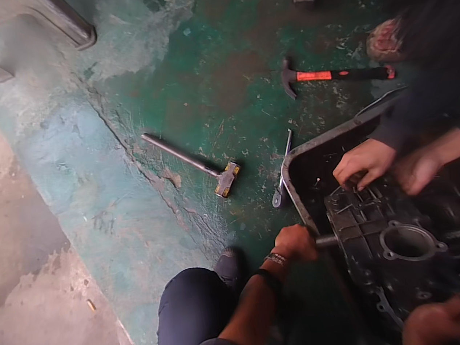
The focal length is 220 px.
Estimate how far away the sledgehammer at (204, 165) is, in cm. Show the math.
Edges: (141, 136), (235, 180)
Actual span across the view ≈ 34.4 cm
Span in pixels = sqrt((235 - 141)^2 + (180 - 136)^2) = 104 px
Distance = focal length * actual span / span in pixels = 220 * 34.4 / 104 = 72.8 cm
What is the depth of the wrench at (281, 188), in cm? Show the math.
Edges: (292, 130), (274, 208)
Actual span across the view ≈ 25.1 cm
Span in pixels = sqrt((292 - 274)^2 + (208 - 130)^2) = 80 px
Distance = focal length * actual span / span in pixels = 220 * 25.1 / 80 = 69.0 cm
